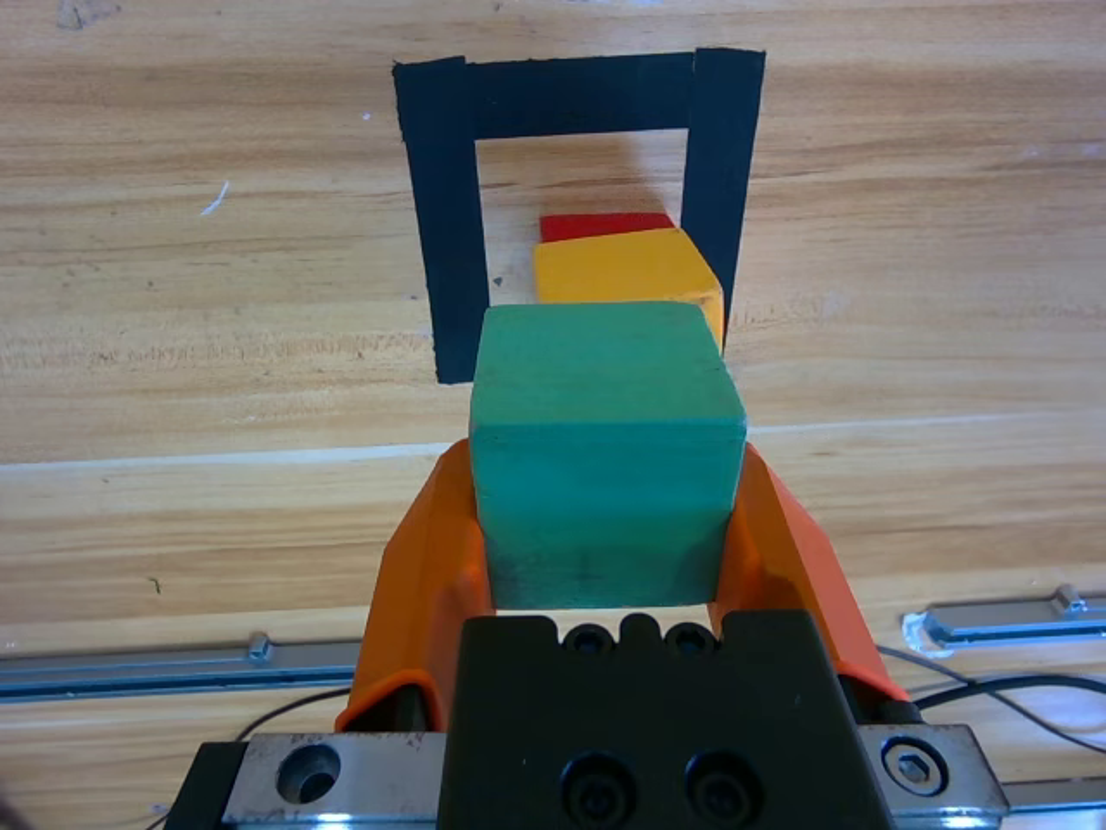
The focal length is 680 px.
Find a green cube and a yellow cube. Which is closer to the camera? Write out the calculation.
Green cube: at (603, 446), depth ≈ 10.0 cm
Yellow cube: at (622, 270), depth ≈ 15.5 cm
Comparison: 10.0 < 15.5
Closer to the camera: green cube
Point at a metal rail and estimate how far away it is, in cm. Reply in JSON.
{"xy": [1004, 623], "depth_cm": 32.2}
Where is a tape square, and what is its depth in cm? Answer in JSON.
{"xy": [450, 208], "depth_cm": 20.7}
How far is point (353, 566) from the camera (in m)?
0.296
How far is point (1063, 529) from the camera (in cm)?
30.4
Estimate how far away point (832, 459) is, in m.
0.273
